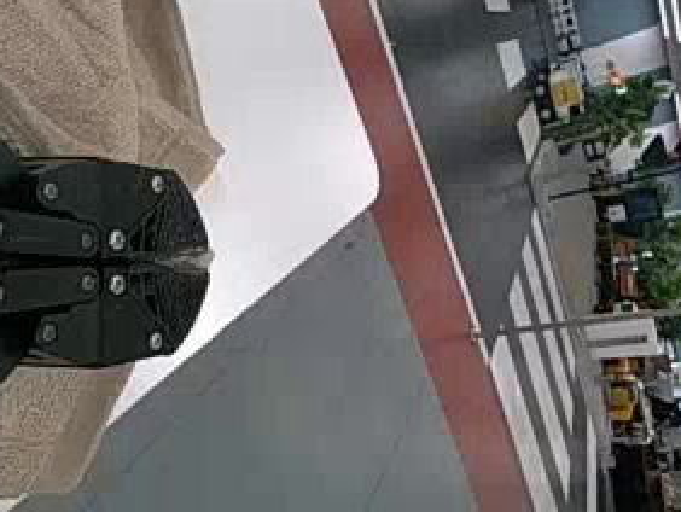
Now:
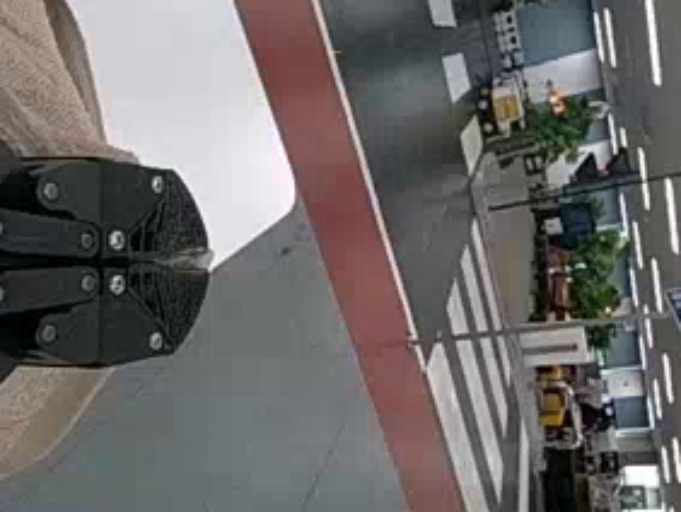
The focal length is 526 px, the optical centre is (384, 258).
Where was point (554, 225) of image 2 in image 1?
[617, 213]
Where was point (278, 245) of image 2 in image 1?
[343, 239]
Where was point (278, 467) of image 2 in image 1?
[348, 459]
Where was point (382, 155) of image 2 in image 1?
[440, 147]
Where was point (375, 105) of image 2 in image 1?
[432, 95]
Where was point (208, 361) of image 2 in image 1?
[279, 354]
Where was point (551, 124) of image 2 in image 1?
[613, 107]
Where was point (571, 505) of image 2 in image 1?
[643, 504]
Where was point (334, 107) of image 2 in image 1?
[391, 100]
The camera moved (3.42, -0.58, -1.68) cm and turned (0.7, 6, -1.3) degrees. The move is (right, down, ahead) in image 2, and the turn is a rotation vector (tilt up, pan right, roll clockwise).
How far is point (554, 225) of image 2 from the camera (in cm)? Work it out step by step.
Match in image 1: (617, 213)
Lens distortion: small
Without the rotation = (617, 213) rotated by (-0.7, -6, 1.3) degrees = (554, 226)
Shift in y = 226 - 225 = 1 px, too small to triangulate
Depth ≈ 1378.4 cm
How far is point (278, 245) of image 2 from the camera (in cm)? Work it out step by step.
Match in image 1: (343, 239)
Lens distortion: small
Without the rotation = (343, 239) rotated by (-0.7, -6, 1.3) degrees = (287, 244)
Shift in x = 287 - 278 = 9 px, too small to triangulate
Depth ≈ 211.8 cm
